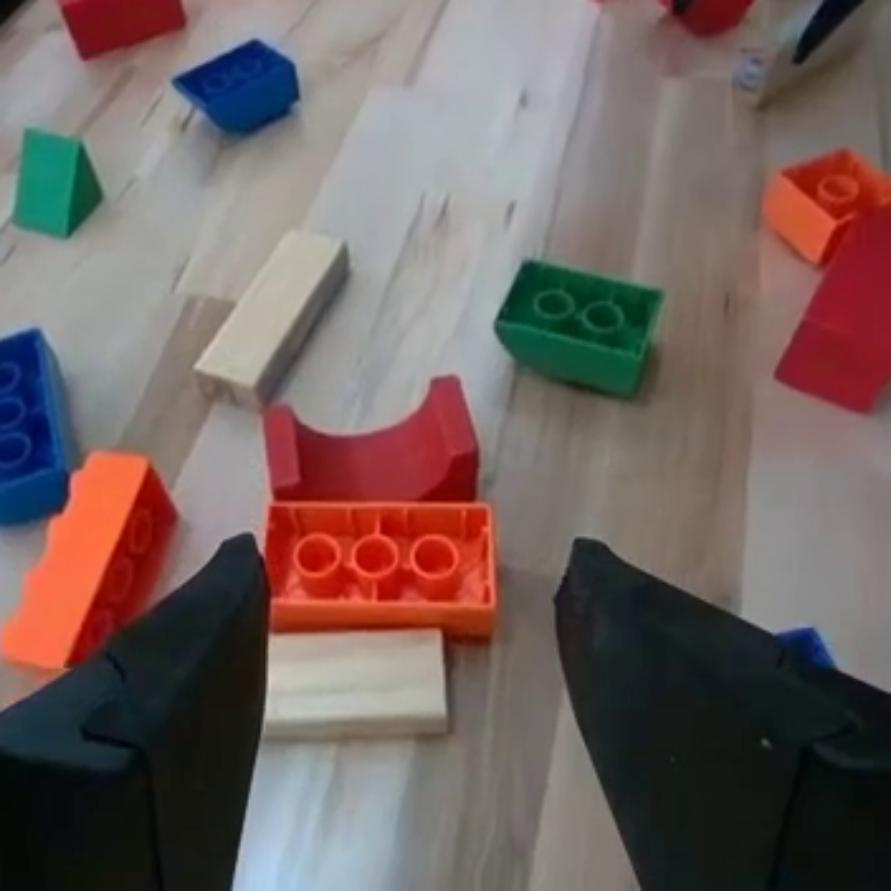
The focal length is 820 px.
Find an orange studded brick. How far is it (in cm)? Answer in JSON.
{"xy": [378, 563], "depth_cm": 22.9}
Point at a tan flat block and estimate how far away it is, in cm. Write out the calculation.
Position in the image: (353, 682)
Opposite edges: (354, 635), (357, 738)
Size in pixels = √((357 - 354)² + (738 - 635)²) = 103 px
Real size ≈ 2.6 cm
Distance from the camera = focal length · real size / size in pixels = 820 · 2.6 / 103 = 20.7 cm
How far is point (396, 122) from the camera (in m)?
0.370
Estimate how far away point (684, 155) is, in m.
0.337
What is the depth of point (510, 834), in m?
0.199
